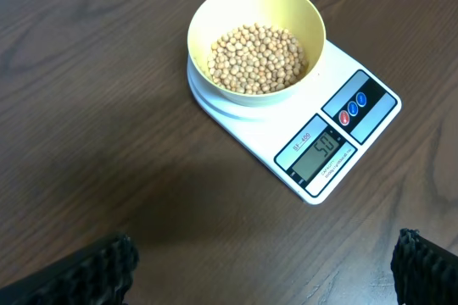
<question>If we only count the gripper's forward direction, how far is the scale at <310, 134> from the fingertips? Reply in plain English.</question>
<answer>7.2 inches from the fingertips.</answer>
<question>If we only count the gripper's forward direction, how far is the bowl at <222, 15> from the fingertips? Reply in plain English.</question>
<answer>8.9 inches from the fingertips.</answer>
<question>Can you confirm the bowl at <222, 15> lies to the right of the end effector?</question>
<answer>No.</answer>
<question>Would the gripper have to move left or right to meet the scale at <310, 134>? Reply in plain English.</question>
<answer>Easy: right.</answer>
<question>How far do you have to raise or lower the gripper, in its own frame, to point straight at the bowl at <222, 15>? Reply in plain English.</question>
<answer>Go 2.9 inches up.</answer>
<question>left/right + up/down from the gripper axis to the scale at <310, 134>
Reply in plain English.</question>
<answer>Shift 1.7 inches right and 1.2 inches down.</answer>
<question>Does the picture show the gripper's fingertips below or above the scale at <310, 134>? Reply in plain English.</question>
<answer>In the picture, the gripper's fingertips are below the scale at <310, 134>.</answer>
